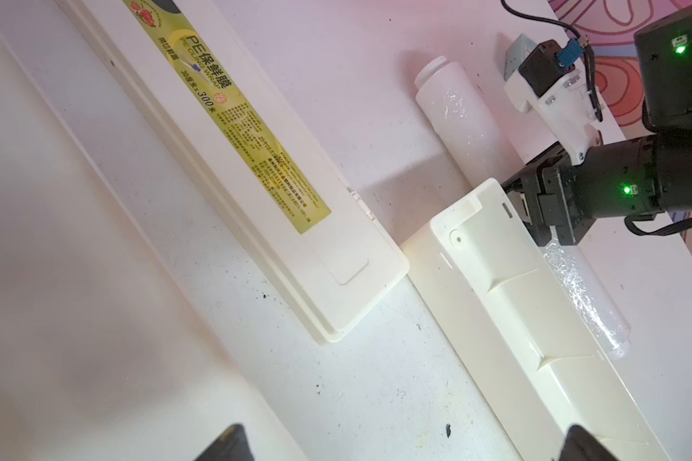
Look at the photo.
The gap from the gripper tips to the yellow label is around 30.3 centimetres.
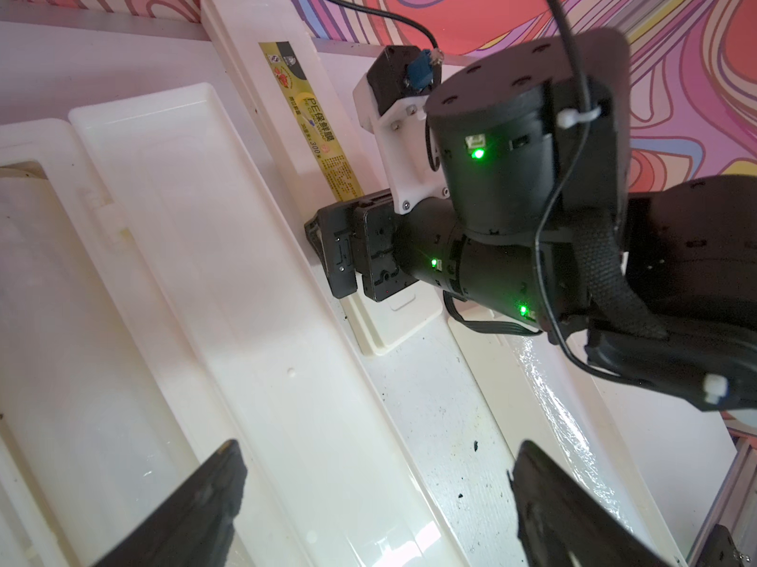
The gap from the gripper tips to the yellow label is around 25.7 centimetres.
